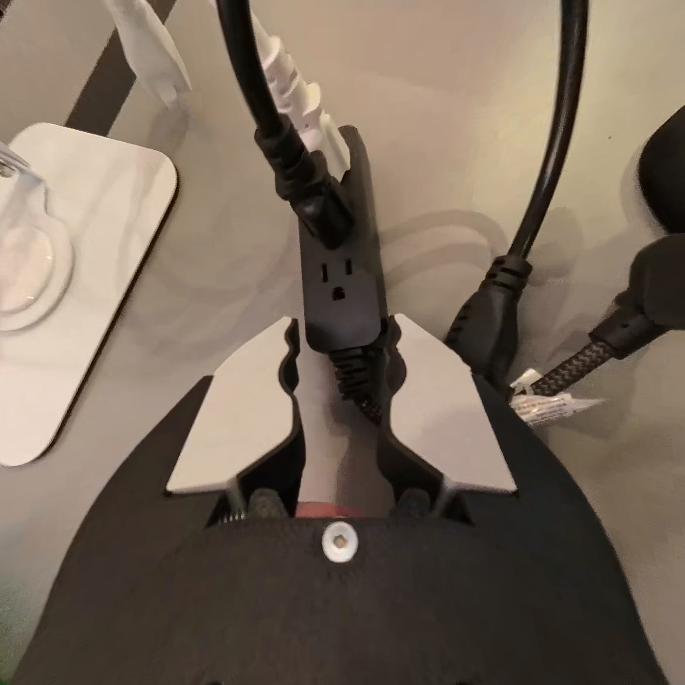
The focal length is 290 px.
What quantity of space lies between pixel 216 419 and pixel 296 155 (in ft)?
0.286

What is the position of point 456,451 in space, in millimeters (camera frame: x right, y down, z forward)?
(27, 26, 68)

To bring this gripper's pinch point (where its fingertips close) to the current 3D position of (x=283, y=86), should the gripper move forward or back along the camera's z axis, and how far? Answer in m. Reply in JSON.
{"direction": "back", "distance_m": 0.044}

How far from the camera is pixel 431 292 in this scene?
15.8 centimetres

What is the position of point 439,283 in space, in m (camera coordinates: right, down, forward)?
(0.053, -0.032, 0.157)

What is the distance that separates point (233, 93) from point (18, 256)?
0.188 metres

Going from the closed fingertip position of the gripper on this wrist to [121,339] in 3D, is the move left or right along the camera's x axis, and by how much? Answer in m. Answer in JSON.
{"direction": "left", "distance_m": 0.143}

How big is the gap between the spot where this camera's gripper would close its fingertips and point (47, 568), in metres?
0.225

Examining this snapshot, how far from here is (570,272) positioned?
147mm

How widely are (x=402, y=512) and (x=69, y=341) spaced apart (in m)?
0.234

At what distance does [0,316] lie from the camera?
0.195 m

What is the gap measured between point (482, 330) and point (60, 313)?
259 mm

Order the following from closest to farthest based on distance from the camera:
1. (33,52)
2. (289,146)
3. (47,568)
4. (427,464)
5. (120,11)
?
(427,464), (289,146), (120,11), (47,568), (33,52)

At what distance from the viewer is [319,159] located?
10.8 cm

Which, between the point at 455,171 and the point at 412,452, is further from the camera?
the point at 455,171

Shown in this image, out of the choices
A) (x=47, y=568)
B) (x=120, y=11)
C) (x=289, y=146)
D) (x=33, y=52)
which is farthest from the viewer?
(x=33, y=52)

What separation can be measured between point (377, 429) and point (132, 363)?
15.7cm

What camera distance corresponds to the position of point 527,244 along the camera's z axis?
0.420 ft

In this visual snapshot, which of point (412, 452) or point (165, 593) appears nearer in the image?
point (165, 593)

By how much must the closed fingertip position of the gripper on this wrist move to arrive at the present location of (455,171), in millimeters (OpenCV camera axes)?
(65, -88, 24)

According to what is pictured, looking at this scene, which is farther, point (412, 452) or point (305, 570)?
point (412, 452)

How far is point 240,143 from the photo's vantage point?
196 mm

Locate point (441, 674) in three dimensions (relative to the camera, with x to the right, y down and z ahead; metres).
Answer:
(0.013, 0.042, 0.037)

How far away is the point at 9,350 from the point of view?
0.638 feet

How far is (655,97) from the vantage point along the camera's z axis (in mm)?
153

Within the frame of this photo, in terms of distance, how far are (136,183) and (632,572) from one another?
1.145 feet

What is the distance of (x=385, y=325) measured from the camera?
13.8 cm
